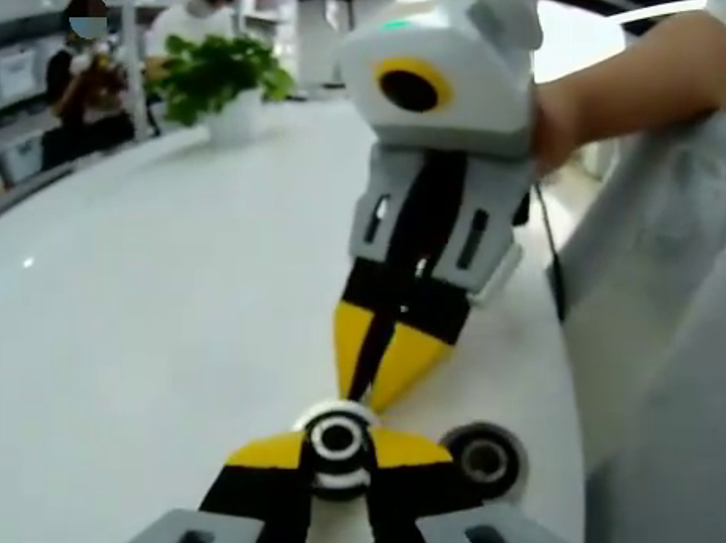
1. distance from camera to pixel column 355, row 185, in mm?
~424 mm
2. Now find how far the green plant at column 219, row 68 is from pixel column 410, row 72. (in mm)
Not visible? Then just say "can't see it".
~685 mm
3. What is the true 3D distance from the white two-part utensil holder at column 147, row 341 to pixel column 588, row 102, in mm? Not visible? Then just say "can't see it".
can't see it
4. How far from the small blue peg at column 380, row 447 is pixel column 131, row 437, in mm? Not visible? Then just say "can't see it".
can't see it
